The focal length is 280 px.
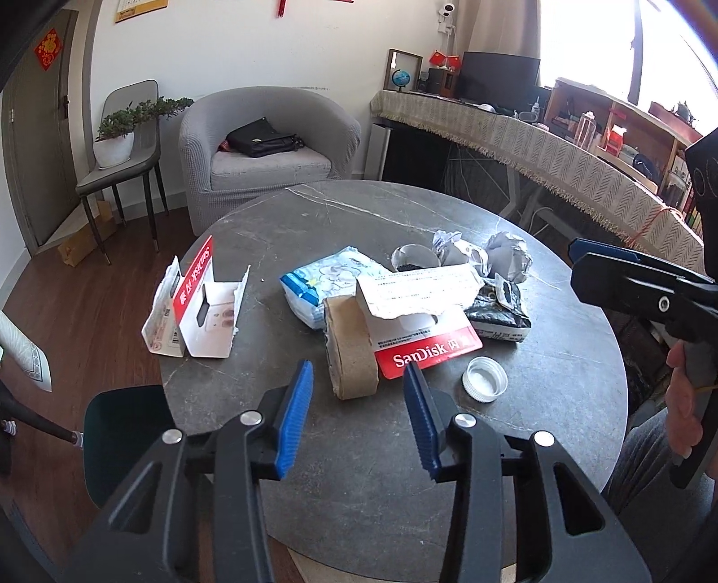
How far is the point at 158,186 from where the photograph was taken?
3.650 feet

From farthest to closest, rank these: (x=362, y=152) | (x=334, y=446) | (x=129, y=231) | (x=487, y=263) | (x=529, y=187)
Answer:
(x=362, y=152)
(x=129, y=231)
(x=529, y=187)
(x=487, y=263)
(x=334, y=446)

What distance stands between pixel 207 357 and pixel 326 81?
1648 mm

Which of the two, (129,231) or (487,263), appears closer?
(487,263)

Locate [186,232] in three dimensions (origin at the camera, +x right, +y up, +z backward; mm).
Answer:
(-851, 322, -1157)

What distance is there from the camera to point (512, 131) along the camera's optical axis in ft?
2.398

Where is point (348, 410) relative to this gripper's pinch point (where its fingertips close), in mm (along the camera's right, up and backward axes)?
(-5, -28, -13)

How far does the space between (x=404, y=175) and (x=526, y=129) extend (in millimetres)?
922

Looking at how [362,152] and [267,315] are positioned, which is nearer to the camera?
[267,315]

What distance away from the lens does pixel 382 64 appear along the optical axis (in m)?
1.221

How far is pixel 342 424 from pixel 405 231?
228mm

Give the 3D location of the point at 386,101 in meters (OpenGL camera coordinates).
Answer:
(0.174, 1.156, -1.321)

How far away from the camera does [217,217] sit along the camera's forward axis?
928mm

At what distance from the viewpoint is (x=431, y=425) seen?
0.074 meters

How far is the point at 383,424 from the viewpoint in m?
0.140

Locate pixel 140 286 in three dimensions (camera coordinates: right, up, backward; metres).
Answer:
(-0.867, 0.043, -0.855)

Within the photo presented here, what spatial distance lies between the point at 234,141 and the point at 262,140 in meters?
0.166

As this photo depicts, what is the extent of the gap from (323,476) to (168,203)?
1.725 meters

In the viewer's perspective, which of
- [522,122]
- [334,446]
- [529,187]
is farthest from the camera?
[529,187]

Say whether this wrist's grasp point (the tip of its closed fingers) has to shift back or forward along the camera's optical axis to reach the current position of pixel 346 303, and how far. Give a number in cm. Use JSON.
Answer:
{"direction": "forward", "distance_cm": 2.0}

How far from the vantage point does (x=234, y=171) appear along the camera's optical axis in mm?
851

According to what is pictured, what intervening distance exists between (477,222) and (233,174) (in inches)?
33.55

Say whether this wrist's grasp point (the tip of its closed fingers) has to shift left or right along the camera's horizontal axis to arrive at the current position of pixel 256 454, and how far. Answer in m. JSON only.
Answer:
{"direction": "left", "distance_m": 0.026}

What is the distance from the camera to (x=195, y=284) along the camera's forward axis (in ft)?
0.509

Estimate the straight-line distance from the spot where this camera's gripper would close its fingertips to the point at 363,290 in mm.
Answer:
40

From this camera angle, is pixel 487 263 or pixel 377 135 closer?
pixel 487 263

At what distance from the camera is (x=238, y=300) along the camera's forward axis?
0.180m
